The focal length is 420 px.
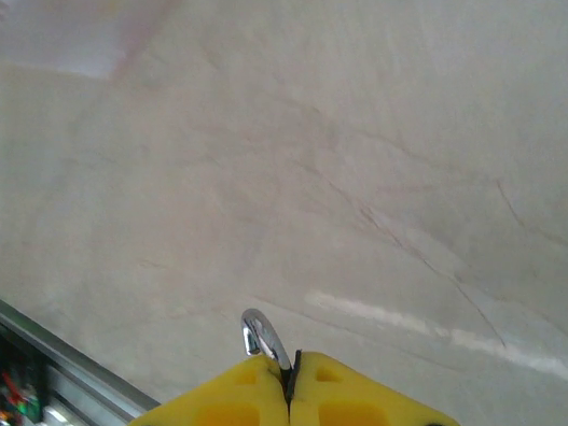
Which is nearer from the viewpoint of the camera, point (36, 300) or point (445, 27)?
point (445, 27)

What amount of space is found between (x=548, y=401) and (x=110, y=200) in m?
0.257

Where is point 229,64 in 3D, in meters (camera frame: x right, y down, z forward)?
(-0.026, -0.071, 0.203)

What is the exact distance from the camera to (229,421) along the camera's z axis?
0.236 feet

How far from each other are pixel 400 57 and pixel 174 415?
137 mm

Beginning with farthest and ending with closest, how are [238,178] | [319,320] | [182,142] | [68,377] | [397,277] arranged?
[68,377]
[182,142]
[238,178]
[319,320]
[397,277]

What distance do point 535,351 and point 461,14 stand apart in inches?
4.45

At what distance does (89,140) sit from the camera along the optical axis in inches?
11.30

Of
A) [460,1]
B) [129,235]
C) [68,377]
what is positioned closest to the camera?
[460,1]

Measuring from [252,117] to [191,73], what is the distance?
4.9 centimetres

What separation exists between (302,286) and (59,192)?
0.229 meters

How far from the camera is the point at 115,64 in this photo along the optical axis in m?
0.260

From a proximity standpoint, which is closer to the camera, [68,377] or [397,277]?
[397,277]

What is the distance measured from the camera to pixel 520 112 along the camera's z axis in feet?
0.434

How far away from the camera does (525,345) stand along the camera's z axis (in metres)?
0.138

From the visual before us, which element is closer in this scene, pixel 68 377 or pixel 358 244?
pixel 358 244

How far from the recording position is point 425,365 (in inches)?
6.28

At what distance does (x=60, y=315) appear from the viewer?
0.346 m

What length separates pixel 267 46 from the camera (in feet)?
0.618

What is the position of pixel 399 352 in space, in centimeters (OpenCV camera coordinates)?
(4.5, 5.5, 16.6)

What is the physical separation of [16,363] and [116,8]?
0.342m

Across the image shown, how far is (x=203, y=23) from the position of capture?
0.692ft

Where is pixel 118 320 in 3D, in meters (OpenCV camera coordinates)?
(-0.115, 0.075, 0.291)
